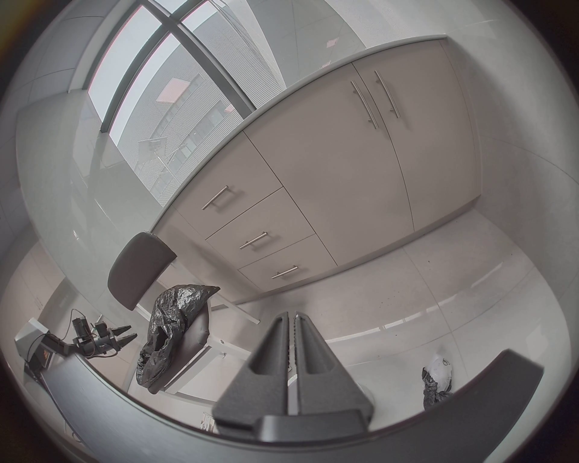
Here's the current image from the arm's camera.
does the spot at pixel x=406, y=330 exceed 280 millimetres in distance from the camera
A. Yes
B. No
A
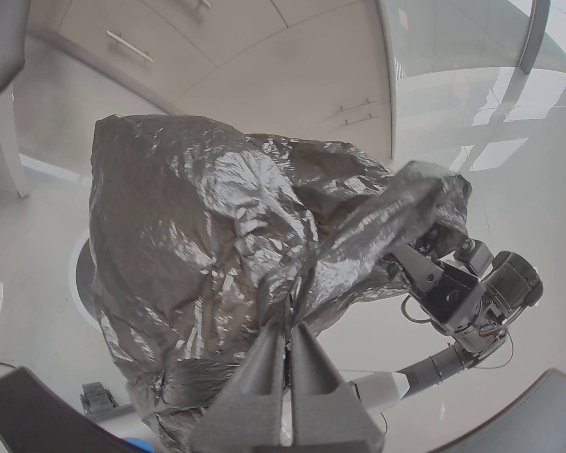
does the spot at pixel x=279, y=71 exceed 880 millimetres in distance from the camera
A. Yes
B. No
B
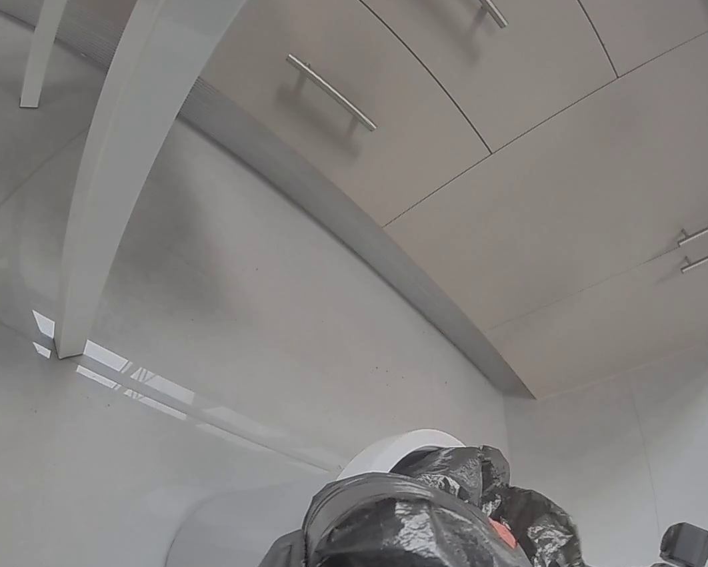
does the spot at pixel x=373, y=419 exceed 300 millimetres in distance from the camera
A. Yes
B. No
A
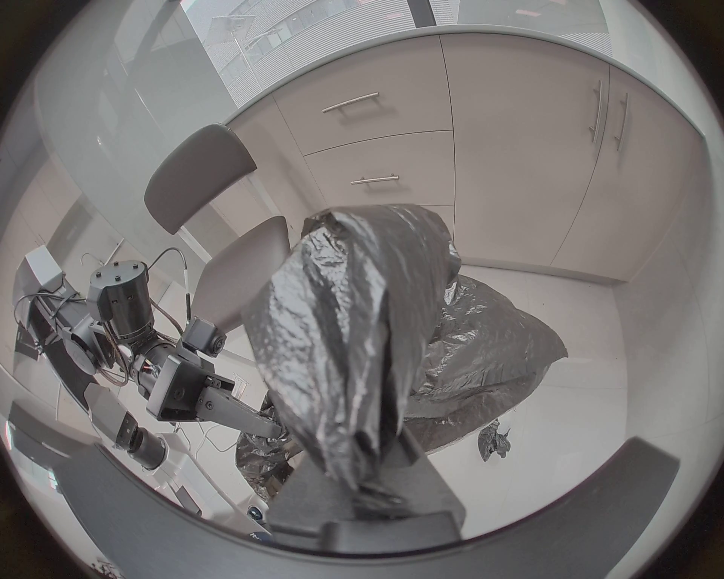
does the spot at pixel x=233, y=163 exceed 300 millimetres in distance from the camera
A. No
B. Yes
B
